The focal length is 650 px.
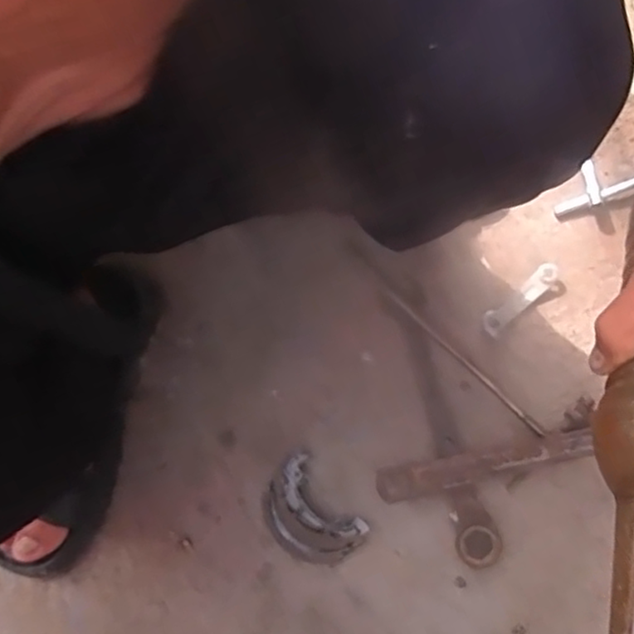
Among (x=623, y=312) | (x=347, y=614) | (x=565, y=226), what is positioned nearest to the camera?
(x=623, y=312)

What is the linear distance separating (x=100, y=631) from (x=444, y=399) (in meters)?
0.371

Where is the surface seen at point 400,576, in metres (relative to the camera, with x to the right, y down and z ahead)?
(0.078, 0.235, 0.558)

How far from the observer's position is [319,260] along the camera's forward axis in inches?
26.58

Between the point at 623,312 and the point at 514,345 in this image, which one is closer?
the point at 623,312

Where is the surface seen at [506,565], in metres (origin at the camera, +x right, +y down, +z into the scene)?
(0.175, 0.229, 0.553)

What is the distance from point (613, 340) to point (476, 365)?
0.312 metres

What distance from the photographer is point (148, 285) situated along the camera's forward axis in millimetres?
693

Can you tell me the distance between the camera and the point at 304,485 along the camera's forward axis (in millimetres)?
590

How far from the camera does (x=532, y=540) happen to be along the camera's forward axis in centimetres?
55.2

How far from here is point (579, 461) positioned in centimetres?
55.5

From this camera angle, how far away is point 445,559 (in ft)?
1.838

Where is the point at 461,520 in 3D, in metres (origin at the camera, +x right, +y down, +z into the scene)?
(0.129, 0.180, 0.538)

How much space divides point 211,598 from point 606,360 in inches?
16.89

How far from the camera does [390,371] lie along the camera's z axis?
2.043 ft

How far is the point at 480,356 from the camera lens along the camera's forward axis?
2.005 ft

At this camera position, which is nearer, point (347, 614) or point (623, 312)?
point (623, 312)

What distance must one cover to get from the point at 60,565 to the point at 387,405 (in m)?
0.323

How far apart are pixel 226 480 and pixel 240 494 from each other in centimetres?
1.9

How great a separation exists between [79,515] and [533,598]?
1.363ft

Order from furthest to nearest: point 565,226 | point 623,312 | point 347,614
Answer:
point 565,226 > point 347,614 > point 623,312

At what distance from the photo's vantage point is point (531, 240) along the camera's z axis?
2.119 feet
